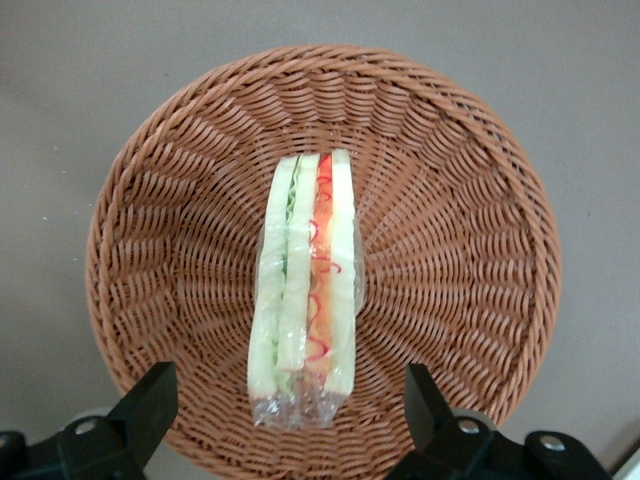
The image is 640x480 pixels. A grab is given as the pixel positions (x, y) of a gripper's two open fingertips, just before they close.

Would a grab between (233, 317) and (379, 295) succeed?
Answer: Yes

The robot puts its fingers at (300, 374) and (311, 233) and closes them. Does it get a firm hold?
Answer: No

